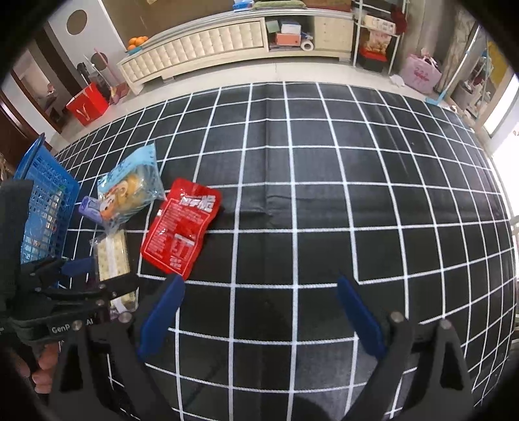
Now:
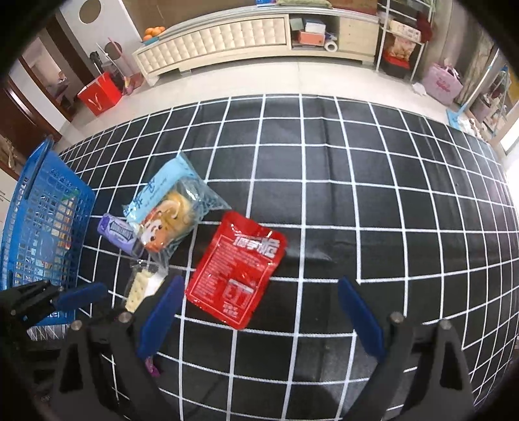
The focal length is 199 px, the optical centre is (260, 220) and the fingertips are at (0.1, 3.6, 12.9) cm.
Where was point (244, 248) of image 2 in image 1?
[187, 205]
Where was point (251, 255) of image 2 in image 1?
[193, 211]
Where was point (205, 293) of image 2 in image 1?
[156, 249]
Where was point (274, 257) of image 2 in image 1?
[211, 211]
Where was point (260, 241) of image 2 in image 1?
[201, 199]
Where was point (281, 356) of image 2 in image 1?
[221, 307]
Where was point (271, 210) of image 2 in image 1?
[213, 175]
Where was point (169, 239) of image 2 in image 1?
[123, 208]
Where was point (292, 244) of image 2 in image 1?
[229, 199]
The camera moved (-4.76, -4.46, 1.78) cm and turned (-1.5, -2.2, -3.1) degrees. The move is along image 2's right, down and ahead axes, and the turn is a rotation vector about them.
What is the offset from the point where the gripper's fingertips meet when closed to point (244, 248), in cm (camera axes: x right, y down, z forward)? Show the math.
Match in image 1: (187, 205)
Lens distortion: small
Without the rotation = (187, 205) rotated by (1.5, 2.2, 3.1) degrees = (196, 196)
Shift in y = 196 - 248 = -52 px
Pixels from centre = 196 - 220 = -24 px
Depth = (focal length × move down - pixels from centre × move ahead) / shift = (199 × (-4.46) - (-24) × 1.78) / (-52) = (-887.54 - (-42.72)) / (-52) = -844.82 / (-52) = 16.2 cm
Right of the camera = (x - centre x) × depth / focal length = (244 - 260) × 16.2 / 199 = -1.3 cm
Down from the camera = (y - centre y) × depth / focal length = (248 - 220) × 16.2 / 199 = 2.3 cm
From the fingertips = (right, down, depth) - fingertips = (-1.3, 2.3, 16.2) - (0.1, 3.6, 12.9) = (-1.4, -1.3, 3.3) cm
Between the fingers? no
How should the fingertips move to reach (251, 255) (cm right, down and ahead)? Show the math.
Match in image 1: (193, 211)
Lens distortion: small
Without the rotation = (193, 211) rotated by (1.5, 2.2, 3.1) degrees = (202, 203)
Shift in y = 203 - 255 = -52 px
Pixels from centre = 203 - 220 = -17 px
Depth = (focal length × move down - pixels from centre × move ahead) / shift = (199 × (-4.46) - (-17) × 1.78) / (-52) = (-887.54 - (-30.26)) / (-52) = -857.28 / (-52) = 16.5 cm
Right of the camera = (x - centre x) × depth / focal length = (251 - 260) × 16.5 / 199 = -0.7 cm
Down from the camera = (y - centre y) × depth / focal length = (255 - 220) × 16.5 / 199 = 2.9 cm
From the fingertips = (right, down, depth) - fingertips = (-0.7, 2.9, 16.5) - (0.1, 3.6, 12.9) = (-0.8, -0.7, 3.6) cm
Between the fingers? no
